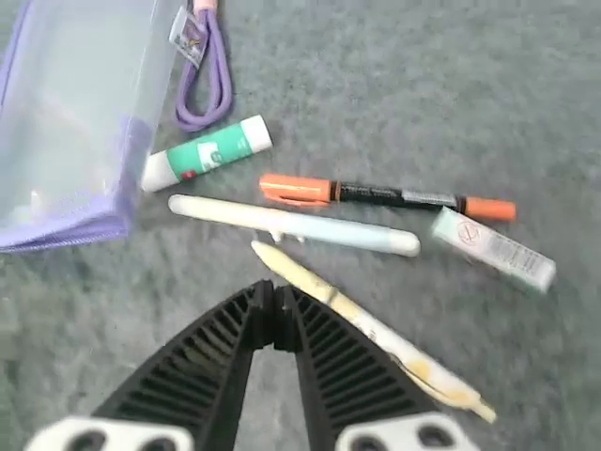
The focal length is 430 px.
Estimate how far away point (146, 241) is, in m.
0.257
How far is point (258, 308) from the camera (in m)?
0.116
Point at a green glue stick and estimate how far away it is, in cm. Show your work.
Location: (208, 153)
Endpoints: (196, 138), (208, 170)
Span in pixels = sqrt((208 - 196)**2 + (170 - 138)**2) = 34 px
Real span ~ 1.9 cm
Depth = focal length * real span / span in pixels = 430 * 1.9 / 34 = 24.0 cm
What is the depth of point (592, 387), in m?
0.196
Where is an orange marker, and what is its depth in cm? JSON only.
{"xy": [385, 194], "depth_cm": 22.8}
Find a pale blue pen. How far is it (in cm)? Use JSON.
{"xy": [293, 226], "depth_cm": 22.9}
